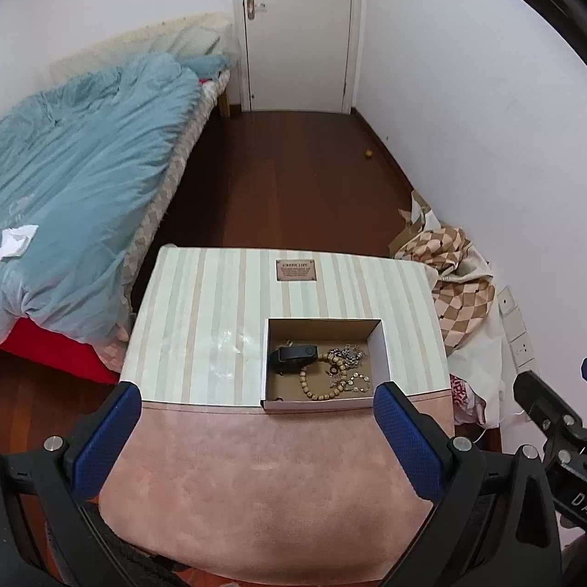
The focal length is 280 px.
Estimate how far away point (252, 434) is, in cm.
38.3
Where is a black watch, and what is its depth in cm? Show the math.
Location: (295, 356)
Endpoints: (268, 358), (317, 358)
Size in the image = 317 - 268 = 49 px
True size: about 7.3 cm
Distance = focal length * true size / size in the image = 280 * 7.3 / 49 = 41.7 cm
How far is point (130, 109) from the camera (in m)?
0.81
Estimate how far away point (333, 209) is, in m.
1.29
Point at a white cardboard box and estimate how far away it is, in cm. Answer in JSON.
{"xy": [318, 405], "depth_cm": 36.8}
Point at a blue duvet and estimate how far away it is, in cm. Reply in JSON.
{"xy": [47, 196], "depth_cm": 53.5}
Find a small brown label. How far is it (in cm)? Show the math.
Location: (296, 270)
Endpoints: (276, 270), (315, 270)
Size in the image = 315 - 276 = 39 px
True size: about 7.6 cm
Distance = focal length * true size / size in the image = 280 * 7.6 / 39 = 54.6 cm
